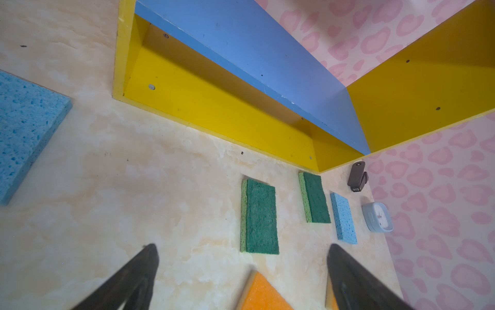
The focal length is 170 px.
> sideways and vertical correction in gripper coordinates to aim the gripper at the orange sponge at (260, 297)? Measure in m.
It's 0.030m to the right and 0.199m down.
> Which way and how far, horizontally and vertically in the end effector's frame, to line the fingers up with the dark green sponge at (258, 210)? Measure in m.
Shift 0.034m to the right and 0.136m down.
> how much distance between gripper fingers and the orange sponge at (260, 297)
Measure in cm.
Around 21.6cm, I'd say.
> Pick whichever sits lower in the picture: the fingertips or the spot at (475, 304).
In the picture, the spot at (475, 304) appears lower than the fingertips.
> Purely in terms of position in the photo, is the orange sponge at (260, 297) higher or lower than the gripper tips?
The orange sponge at (260, 297) is lower in the photo.
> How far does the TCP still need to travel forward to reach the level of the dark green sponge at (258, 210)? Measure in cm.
Looks like 17.6cm.
